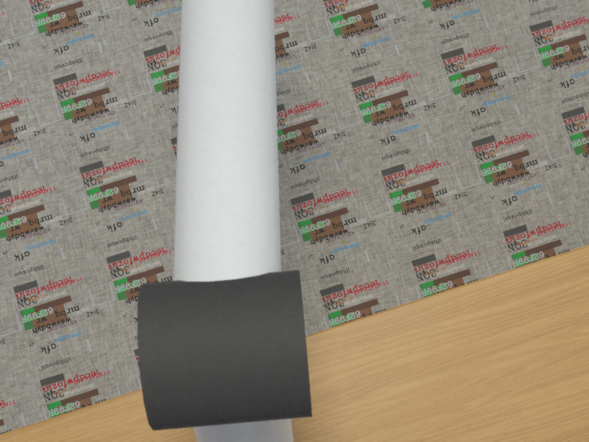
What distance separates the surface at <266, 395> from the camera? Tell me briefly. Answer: I'd estimate 615 millimeters.
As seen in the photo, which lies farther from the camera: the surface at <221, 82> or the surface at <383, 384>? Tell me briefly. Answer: Probably the surface at <383, 384>.
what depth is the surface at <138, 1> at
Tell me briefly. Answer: Around 2106 millimeters.
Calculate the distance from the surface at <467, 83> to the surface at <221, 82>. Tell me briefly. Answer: Straight line: 1419 millimeters.
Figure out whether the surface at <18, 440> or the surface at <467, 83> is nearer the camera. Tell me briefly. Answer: The surface at <18, 440> is the nearer one.
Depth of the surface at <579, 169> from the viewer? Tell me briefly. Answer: The depth is 2055 millimeters.
